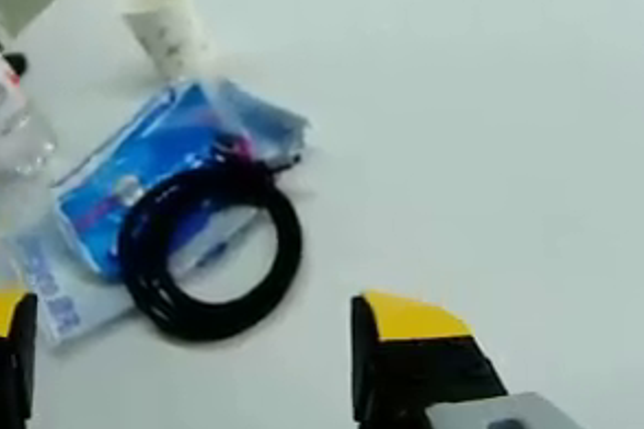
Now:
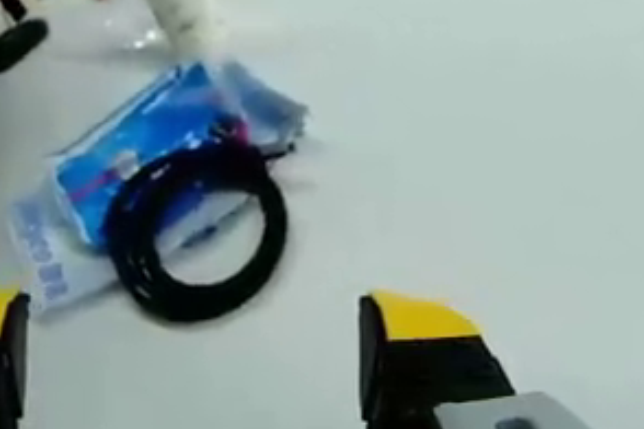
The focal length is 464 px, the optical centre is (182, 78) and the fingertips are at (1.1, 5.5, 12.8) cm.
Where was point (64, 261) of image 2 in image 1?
[73, 293]
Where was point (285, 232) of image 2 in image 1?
[300, 245]
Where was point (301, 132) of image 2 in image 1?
[302, 144]
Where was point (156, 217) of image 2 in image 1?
[166, 239]
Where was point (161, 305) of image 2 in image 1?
[178, 326]
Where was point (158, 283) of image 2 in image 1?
[175, 303]
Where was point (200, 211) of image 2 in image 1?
[209, 229]
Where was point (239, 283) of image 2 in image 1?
[256, 299]
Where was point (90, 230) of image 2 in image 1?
[98, 259]
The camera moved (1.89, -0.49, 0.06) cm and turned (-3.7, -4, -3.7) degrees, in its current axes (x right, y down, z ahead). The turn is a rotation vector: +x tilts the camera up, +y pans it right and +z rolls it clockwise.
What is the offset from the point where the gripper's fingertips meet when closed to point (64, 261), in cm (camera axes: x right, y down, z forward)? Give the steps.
In image 1: (73, 293)
Lens distortion: significant, but it mostly cancels in the depth
Without the rotation = (73, 293) rotated by (3.7, 4, 3.7) degrees = (97, 249)
Shift in x = 97 - 64 = 33 px
Pixels from centre = 97 - 182 = -85 px
Depth = (focal length * move right - pixels from centre * move ahead) / shift = (464 * 1.89 - (-85) * 0.06) / 33 = (876.96 - (-5.1)) / 33 = 882.06 / 33 = 26.7 cm
Right of the camera ~ -7.3 cm
Down from the camera ~ 11.4 cm
From the fingertips = (right, down, depth) - fingertips = (-7.3, 11.4, 26.7) - (1.1, 5.5, 12.8) = (-8.4, 5.9, 13.9) cm
Between the fingers? no
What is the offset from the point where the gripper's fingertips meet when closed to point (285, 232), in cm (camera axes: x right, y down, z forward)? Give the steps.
In image 1: (300, 245)
Lens distortion: significant, but it mostly cancels in the depth
Without the rotation = (300, 245) rotated by (3.7, 4, 3.7) degrees = (322, 223)
Shift in x = 322 - 285 = 37 px
Pixels from centre = 322 - 182 = 140 px
Depth = (focal length * move right - pixels from centre * move ahead) / shift = (464 * 1.89 - 140 * 0.06) / 37 = (876.96 - 8.4) / 37 = 868.56 / 37 = 23.5 cm
Right of the camera ~ 5.5 cm
Down from the camera ~ 8.2 cm
From the fingertips = (right, down, depth) - fingertips = (5.5, 8.2, 23.5) - (1.1, 5.5, 12.8) = (4.4, 2.7, 10.7) cm
Between the fingers? no
